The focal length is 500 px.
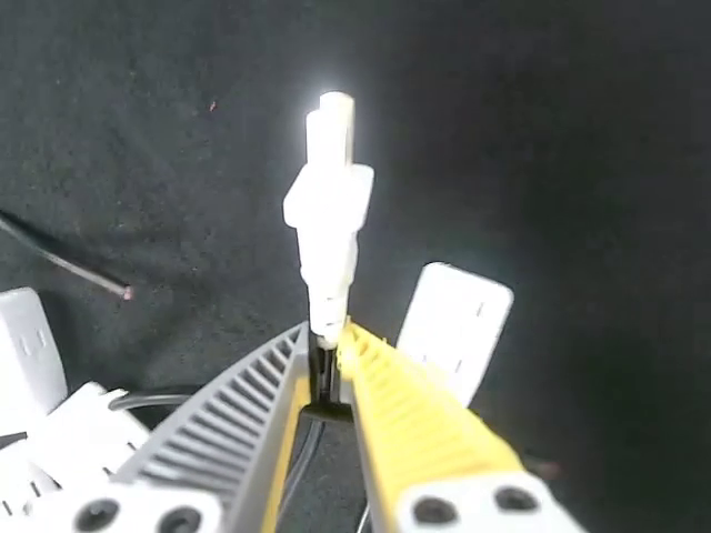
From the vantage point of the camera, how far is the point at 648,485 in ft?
0.629

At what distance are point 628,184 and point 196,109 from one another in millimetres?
163

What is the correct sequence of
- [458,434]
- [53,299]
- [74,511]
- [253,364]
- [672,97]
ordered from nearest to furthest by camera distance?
[74,511]
[458,434]
[253,364]
[672,97]
[53,299]

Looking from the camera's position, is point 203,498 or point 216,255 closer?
point 203,498

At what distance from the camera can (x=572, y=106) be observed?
18.2cm

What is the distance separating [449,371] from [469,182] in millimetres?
69

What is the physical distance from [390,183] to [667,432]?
0.458 feet

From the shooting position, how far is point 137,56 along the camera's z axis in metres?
0.195

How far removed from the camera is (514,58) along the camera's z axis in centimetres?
18.2

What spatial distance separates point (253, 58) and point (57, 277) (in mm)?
118

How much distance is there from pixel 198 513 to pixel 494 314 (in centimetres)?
12.6

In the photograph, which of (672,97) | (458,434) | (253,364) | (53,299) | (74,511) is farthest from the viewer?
(53,299)

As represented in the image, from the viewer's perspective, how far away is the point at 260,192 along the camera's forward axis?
0.196m

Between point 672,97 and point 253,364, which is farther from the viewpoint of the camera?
point 672,97

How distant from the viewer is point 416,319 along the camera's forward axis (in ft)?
0.583

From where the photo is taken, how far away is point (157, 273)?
0.665ft

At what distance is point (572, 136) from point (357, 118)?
0.078 m

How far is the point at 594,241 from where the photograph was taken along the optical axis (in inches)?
7.32

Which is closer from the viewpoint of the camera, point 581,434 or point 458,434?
point 458,434

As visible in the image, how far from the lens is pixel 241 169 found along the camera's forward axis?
0.196 m

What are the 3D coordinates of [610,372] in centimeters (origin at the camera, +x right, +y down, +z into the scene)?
(10.0, 4.2, 18.9)

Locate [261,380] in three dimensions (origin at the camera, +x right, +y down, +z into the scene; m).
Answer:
(-0.017, 0.025, 0.104)

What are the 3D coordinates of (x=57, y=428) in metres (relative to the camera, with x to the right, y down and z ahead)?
(-0.106, 0.062, 0.188)
